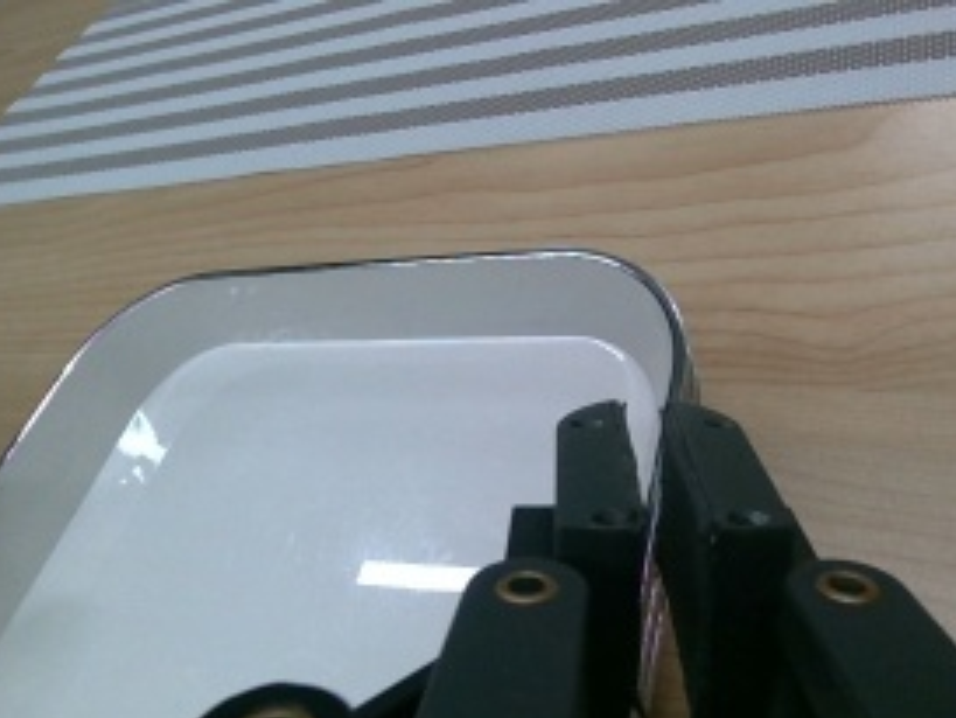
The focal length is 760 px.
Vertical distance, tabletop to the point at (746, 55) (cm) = 0.0
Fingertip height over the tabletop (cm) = 3.5
